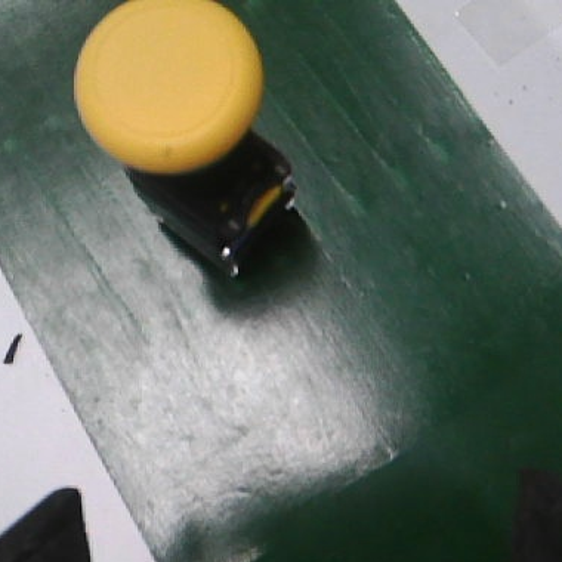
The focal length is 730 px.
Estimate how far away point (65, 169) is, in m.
0.224
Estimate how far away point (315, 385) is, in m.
0.208
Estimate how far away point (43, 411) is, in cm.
28.2
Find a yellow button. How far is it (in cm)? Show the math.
Pixel: (169, 73)
Opposite edges: (76, 87), (261, 87)
Span in the image = 261 - 76 = 185 px
Real span: about 3.7 cm
Depth = focal length * real span / span in the image = 730 * 3.7 / 185 = 14.6 cm
